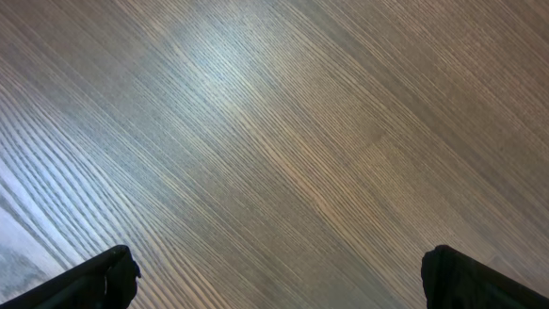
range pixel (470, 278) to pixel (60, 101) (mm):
345
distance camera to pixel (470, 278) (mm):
75
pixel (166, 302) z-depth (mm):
293
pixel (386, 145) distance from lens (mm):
293
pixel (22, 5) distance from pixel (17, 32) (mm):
26
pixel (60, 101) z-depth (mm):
296
